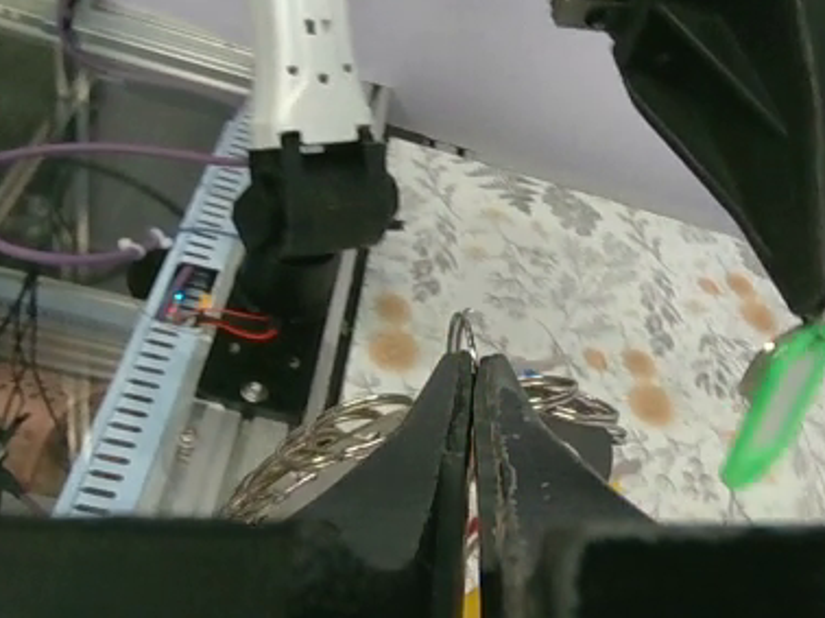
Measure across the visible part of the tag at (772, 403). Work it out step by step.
True size ~ 1.4 cm
Edge pixels: (743, 389), (802, 417)
Size in the image = sqrt((802 - 743)**2 + (417 - 389)**2) = 65 px
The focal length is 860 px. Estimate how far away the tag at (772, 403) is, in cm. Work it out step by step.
Depth = focal length * true size / size in the image = 860 * 1.4 / 65 = 18.5 cm
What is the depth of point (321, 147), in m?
0.502
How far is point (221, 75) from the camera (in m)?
0.775
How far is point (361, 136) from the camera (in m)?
0.514
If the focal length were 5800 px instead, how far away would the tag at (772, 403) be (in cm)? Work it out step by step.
Depth = focal length * true size / size in the image = 5800 * 1.4 / 65 = 124.9 cm
